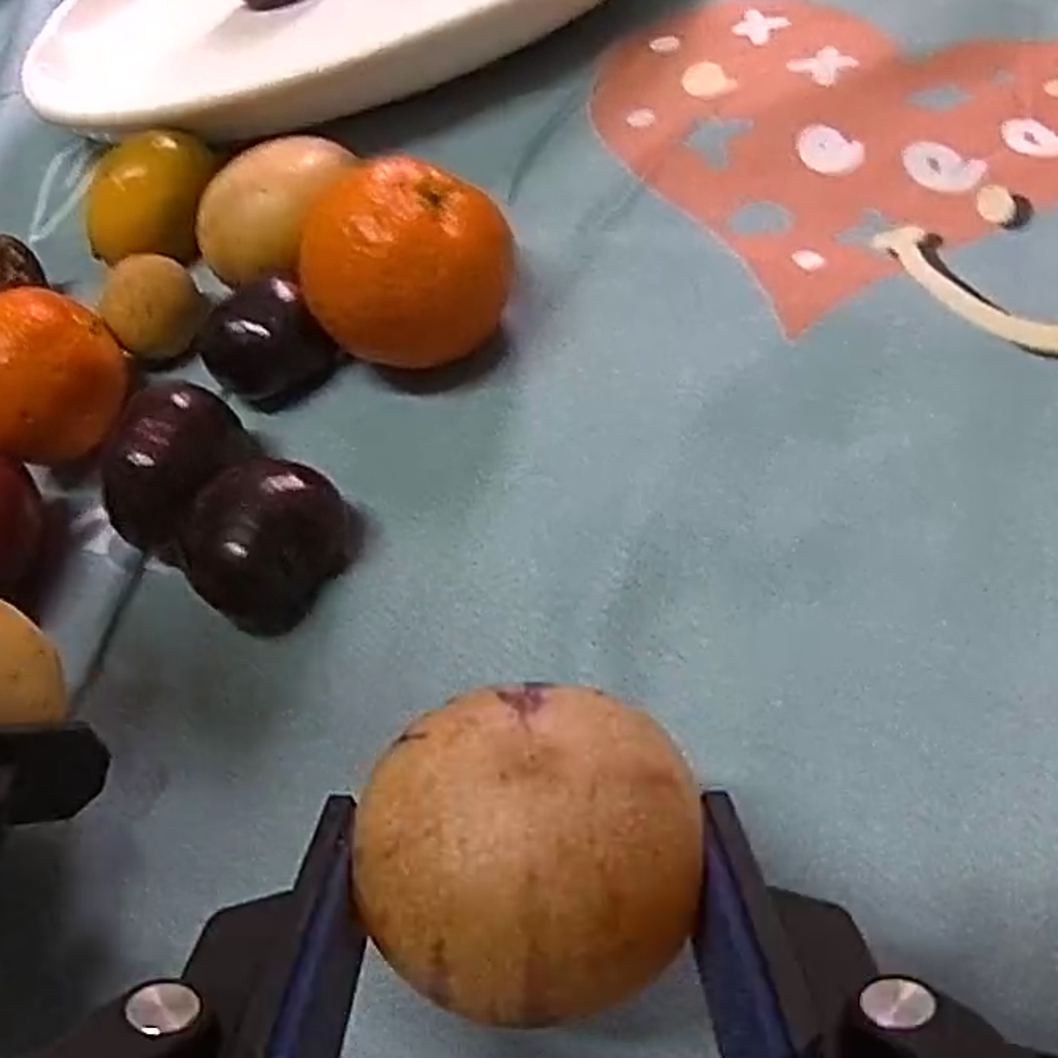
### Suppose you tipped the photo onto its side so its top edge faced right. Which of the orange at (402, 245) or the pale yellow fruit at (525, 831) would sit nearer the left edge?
the pale yellow fruit

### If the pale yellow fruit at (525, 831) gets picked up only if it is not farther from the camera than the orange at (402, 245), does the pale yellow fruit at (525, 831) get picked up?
yes

